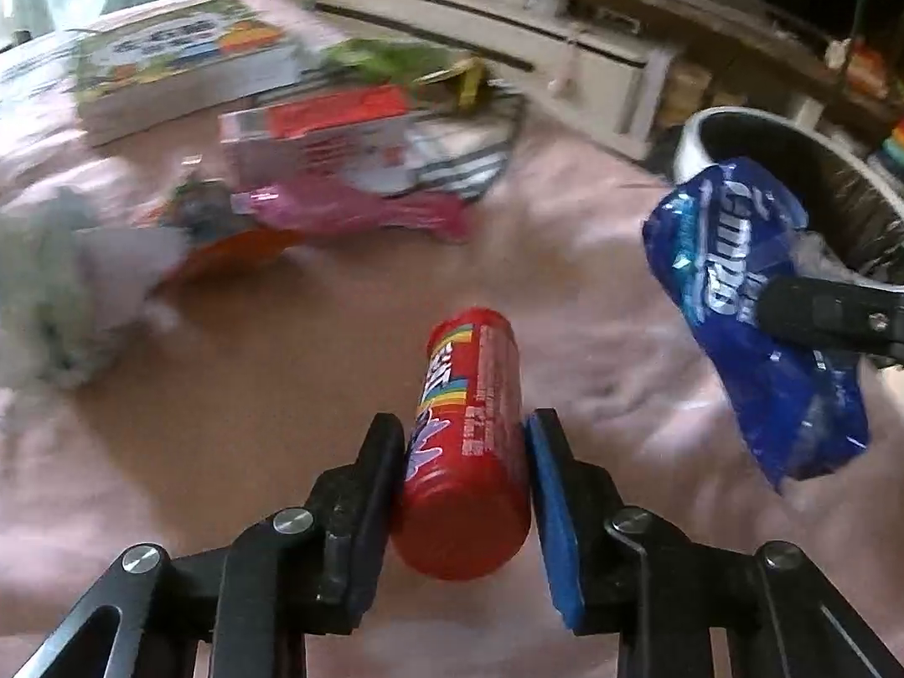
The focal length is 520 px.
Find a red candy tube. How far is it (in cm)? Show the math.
Position in the image: (467, 438)
Edges: (413, 434), (525, 457)
Apparent span = sqrt((525 - 413)**2 + (457 - 434)**2) = 114 px
Actual span ~ 2.4 cm
Depth = focal length * actual span / apparent span = 520 * 2.4 / 114 = 10.9 cm
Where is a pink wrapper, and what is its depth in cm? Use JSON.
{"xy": [350, 209], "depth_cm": 21.3}
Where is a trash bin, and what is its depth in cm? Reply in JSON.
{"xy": [894, 238], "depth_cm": 28.9}
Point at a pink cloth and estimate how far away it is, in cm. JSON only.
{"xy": [232, 414], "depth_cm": 16.5}
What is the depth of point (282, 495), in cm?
14.9
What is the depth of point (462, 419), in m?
0.107
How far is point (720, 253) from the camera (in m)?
0.140
